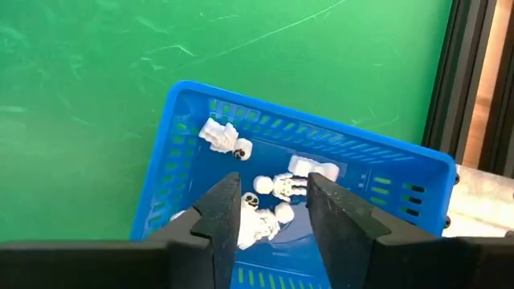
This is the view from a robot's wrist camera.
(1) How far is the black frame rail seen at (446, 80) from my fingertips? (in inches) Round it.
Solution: about 7 inches
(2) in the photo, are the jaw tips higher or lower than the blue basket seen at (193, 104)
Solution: lower
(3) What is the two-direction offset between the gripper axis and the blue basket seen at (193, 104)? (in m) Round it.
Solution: left by 0.04 metres, then up by 0.03 metres
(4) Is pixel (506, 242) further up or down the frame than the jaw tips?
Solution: down
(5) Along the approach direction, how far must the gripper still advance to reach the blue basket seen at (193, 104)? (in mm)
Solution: about 39 millimetres
